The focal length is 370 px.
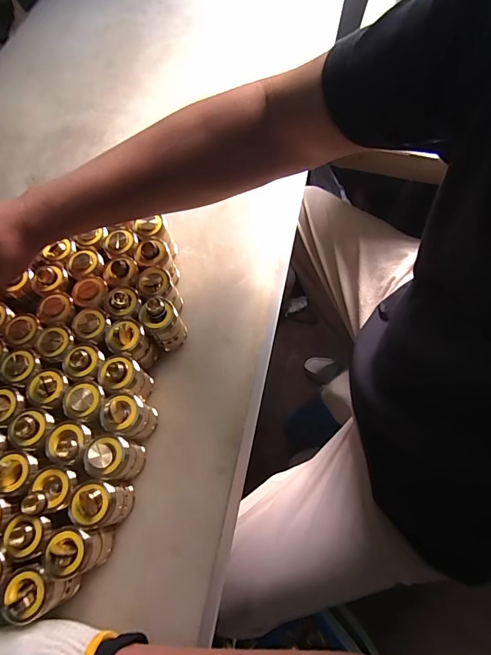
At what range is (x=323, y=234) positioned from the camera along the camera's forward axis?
662 millimetres

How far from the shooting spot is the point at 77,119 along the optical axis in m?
0.590

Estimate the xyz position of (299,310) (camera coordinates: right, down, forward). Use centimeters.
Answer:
(17.9, -5.4, 123.2)

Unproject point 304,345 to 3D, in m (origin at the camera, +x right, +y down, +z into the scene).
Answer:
(0.188, 0.057, 1.184)

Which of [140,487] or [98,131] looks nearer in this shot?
[140,487]

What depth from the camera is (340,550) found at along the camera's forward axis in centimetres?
47.5

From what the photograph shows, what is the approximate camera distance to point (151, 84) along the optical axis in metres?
0.638

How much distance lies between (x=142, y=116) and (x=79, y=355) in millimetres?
458

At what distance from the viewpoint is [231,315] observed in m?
0.449

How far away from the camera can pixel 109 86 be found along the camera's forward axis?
0.621 metres

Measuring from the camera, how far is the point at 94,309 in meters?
0.395

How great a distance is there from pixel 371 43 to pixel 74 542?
1.464 ft

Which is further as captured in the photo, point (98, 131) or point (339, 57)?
point (98, 131)

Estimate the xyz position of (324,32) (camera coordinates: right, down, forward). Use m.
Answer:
(0.168, -0.625, 0.793)

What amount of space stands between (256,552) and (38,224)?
0.457 meters

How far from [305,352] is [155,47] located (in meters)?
0.842

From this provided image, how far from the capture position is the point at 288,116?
0.318 m

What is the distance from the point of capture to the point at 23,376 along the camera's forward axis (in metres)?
0.374

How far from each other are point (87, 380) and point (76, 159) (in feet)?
1.273

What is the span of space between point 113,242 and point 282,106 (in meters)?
0.230

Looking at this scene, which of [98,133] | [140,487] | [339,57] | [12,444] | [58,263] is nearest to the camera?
[339,57]

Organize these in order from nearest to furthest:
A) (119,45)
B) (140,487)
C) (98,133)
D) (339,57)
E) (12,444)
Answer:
(339,57), (12,444), (140,487), (98,133), (119,45)

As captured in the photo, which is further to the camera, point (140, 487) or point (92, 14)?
point (92, 14)
